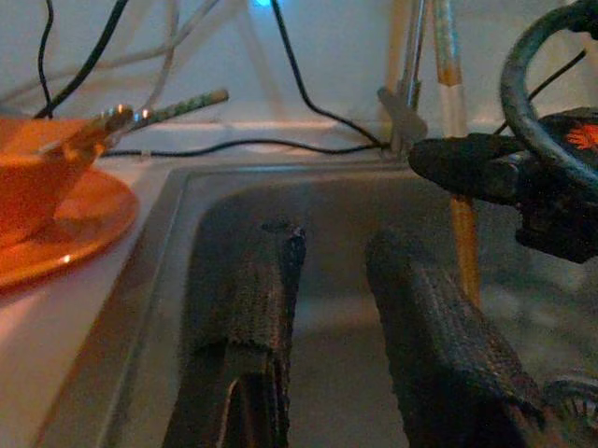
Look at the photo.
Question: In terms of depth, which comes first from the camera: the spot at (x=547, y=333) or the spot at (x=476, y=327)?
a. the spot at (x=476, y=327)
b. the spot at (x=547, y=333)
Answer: a. the spot at (x=476, y=327)

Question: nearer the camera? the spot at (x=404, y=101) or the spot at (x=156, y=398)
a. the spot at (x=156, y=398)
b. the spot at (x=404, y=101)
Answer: a. the spot at (x=156, y=398)

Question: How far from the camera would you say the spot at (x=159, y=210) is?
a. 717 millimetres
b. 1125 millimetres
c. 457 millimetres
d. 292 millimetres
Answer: d. 292 millimetres

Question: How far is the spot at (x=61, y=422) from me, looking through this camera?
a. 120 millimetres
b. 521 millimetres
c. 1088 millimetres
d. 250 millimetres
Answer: a. 120 millimetres

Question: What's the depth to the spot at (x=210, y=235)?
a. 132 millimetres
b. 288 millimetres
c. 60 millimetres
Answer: b. 288 millimetres

